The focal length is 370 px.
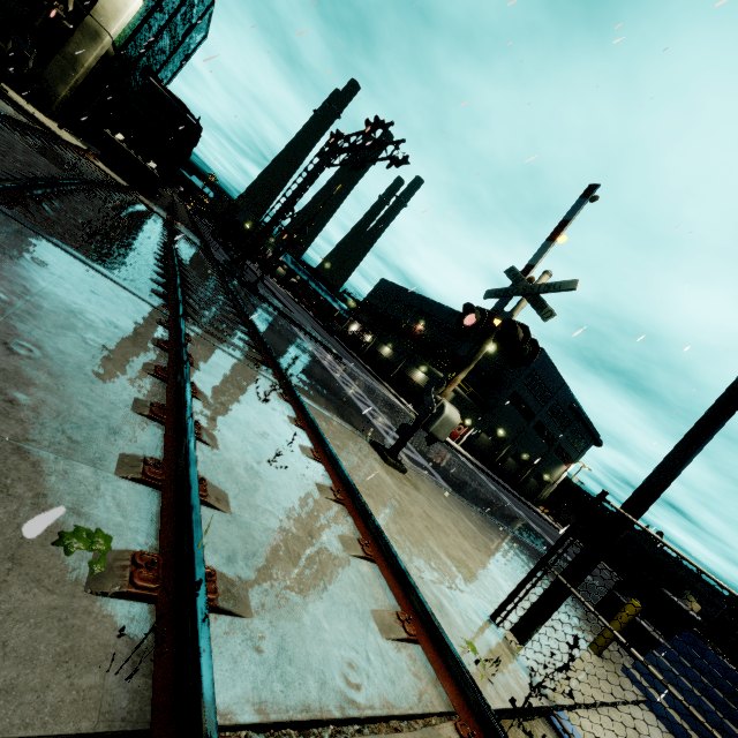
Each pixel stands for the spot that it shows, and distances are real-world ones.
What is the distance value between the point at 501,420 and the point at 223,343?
142 ft

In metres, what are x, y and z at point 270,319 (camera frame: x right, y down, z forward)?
(-4.41, -2.19, 16.52)

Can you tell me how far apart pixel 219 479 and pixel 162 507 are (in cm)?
74

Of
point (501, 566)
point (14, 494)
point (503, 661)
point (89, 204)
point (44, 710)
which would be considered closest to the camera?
point (44, 710)

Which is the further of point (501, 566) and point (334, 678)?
point (501, 566)

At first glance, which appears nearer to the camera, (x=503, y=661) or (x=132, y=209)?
(x=503, y=661)

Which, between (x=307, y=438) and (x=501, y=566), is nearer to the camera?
(x=307, y=438)

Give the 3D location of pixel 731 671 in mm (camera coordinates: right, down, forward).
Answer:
(7617, 6357, 7750)

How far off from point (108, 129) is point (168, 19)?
37.9ft

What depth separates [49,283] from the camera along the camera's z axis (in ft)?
11.6

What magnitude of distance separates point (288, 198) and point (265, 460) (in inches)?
791

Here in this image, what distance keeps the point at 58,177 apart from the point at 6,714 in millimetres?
11440

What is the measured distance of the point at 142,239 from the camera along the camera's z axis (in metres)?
9.68

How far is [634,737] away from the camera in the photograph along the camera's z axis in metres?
4.90

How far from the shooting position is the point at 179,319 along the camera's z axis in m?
4.92

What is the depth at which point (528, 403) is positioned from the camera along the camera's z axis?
45.9m

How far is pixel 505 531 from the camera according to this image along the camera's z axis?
11.8 meters

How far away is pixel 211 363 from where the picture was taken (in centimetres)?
496

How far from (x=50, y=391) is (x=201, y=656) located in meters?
1.92

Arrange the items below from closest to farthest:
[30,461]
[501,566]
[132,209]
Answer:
[30,461] < [501,566] < [132,209]

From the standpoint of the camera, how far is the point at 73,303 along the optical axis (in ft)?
11.6

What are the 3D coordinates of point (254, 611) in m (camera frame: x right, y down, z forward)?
(-0.63, 1.33, 2.03)

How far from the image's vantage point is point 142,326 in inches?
170
